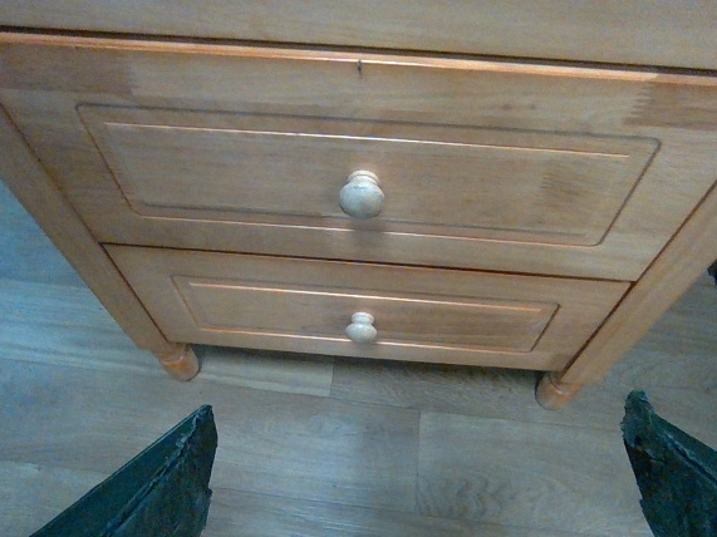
Compute the depth of the drawer @ (x=453, y=316) in camera coordinates. A rough figure will do.
Answer:
41 centimeters
What distance is there between the drawer @ (x=453, y=316) and the knob @ (x=362, y=197)? A rough figure will do.
Answer:
16 centimeters
